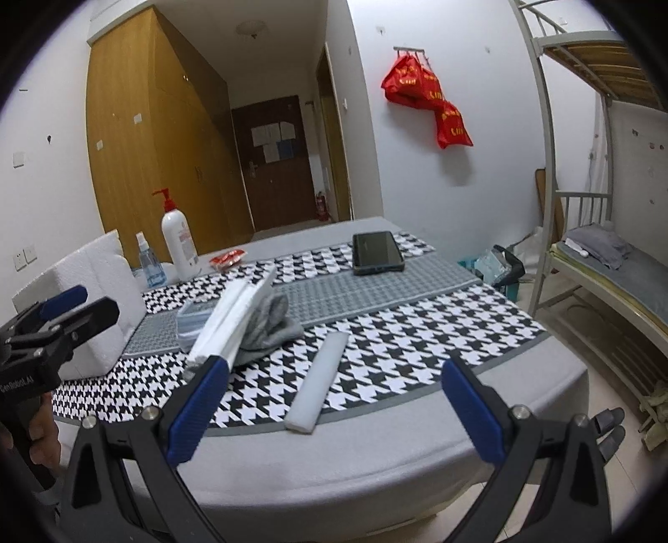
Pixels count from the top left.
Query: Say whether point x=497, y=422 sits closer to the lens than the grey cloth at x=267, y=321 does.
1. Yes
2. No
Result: 1.
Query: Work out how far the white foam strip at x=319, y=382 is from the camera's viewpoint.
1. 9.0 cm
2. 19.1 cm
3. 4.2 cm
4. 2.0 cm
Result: 2.
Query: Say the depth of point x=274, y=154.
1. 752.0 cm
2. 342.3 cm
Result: 2.
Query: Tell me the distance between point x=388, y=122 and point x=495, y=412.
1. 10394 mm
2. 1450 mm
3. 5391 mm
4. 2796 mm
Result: 2.
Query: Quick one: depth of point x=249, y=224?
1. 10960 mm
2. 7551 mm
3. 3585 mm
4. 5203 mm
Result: 3.
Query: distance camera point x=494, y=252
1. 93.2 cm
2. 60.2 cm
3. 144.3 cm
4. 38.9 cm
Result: 3.
